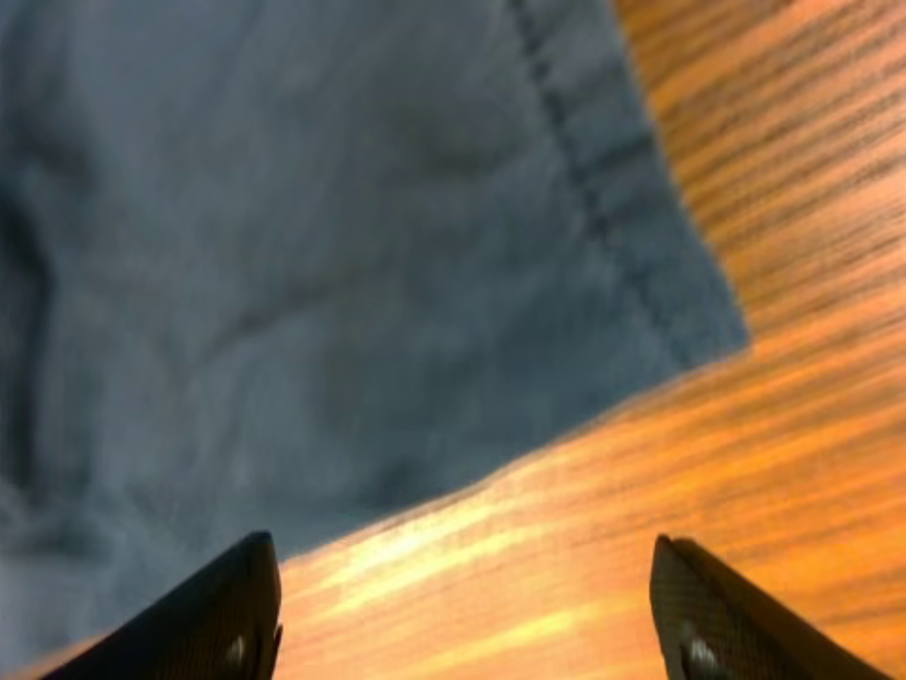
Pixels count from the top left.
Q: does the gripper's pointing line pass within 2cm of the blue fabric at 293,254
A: no
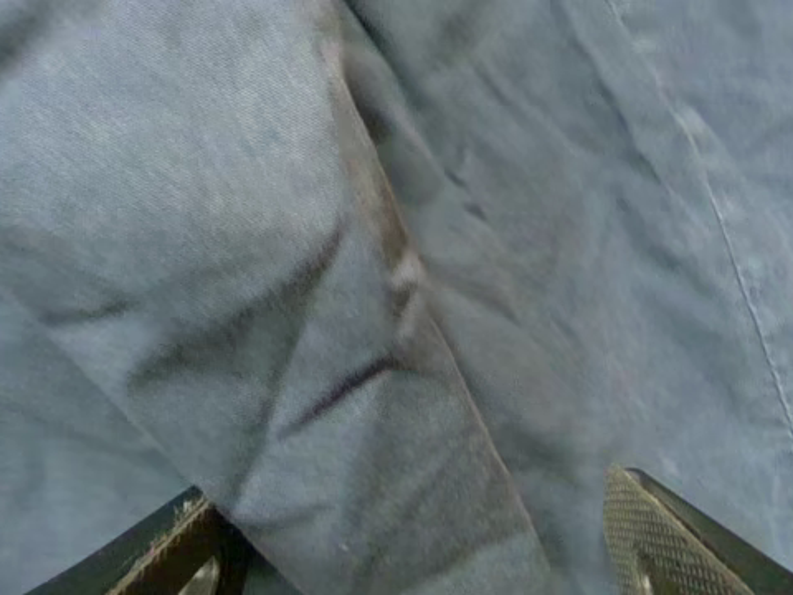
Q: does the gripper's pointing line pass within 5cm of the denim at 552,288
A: yes
